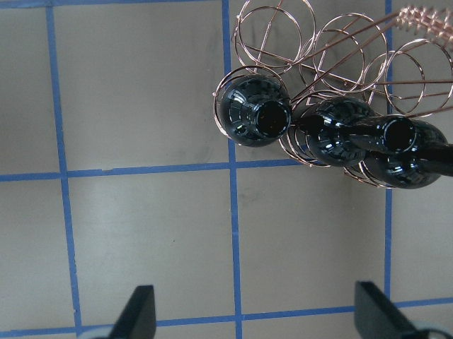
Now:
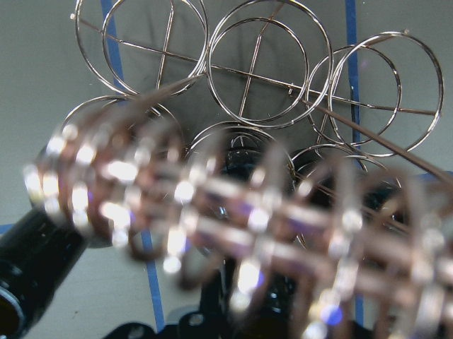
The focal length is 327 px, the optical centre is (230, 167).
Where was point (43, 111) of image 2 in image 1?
[173, 86]
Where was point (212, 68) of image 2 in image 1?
[293, 64]
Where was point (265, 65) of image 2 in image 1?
[329, 65]
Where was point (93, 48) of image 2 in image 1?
[213, 45]
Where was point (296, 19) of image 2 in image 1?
[352, 35]
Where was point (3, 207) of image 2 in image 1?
[132, 153]
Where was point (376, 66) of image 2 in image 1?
[405, 71]
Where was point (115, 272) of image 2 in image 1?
[207, 210]
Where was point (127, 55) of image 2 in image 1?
[235, 51]
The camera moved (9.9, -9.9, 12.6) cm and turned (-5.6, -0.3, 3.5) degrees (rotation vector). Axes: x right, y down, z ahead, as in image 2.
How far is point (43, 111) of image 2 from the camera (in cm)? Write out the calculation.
Match in image 1: (173, 86)
Lens distortion: small
Corrected for the turn = (173, 86) rotated by (5.6, 0.3, -3.5) degrees = (167, 55)
Disparity in x = 167 - 43 = 124 px
Pixels from centre = 167 - 230 = -63 px
Depth = (focal length · move right - pixels from centre · move ahead) / disparity = (327 · 9.9 - (-63) · 12.6) / 124 = (3237.3 - (-793.8)) / 124 = 4031.1 / 124 = 32.5 cm
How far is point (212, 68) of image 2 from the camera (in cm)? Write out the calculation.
Match in image 1: (293, 64)
Lens distortion: small
Corrected for the turn = (293, 64) rotated by (5.6, 0.3, -3.5) degrees = (290, 24)
Disparity in x = 290 - 212 = 78 px
Pixels from centre = 290 - 230 = 60 px
Depth = (focal length · move right - pixels from centre · move ahead) / disparity = (327 · 9.9 - 60 · 12.6) / 78 = (3237.3 - 756) / 78 = 2481.3 / 78 = 31.8 cm
